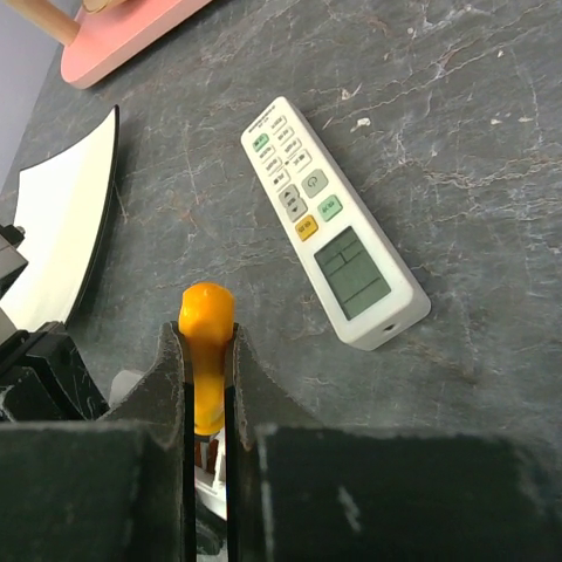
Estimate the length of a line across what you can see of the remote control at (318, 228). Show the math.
Physical span: about 3.6 cm
Endpoints: (294, 245), (361, 200)
Span in pixels = sqrt((361 - 294)^2 + (245 - 200)^2) = 81 px
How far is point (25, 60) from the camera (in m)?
0.740
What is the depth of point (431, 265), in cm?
18.6
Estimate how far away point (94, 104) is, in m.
0.513
